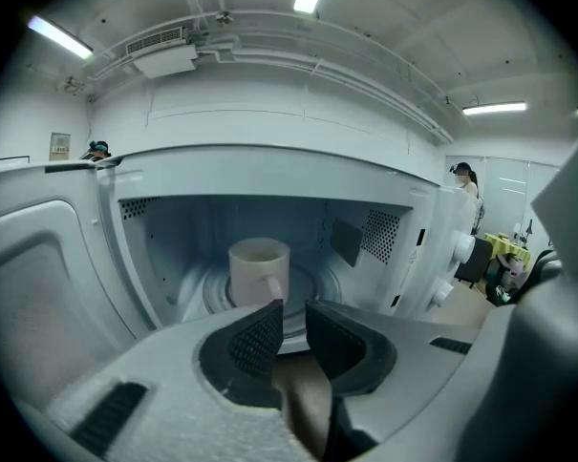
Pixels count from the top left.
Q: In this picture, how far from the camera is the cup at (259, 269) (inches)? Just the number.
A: 6.2
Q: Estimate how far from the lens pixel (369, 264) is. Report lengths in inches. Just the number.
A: 8.1
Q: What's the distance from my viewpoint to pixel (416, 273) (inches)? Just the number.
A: 6.1
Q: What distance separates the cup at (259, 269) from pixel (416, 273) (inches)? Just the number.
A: 8.2
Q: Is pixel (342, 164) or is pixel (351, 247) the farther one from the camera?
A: pixel (351, 247)
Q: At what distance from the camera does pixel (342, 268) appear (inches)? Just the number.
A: 10.9
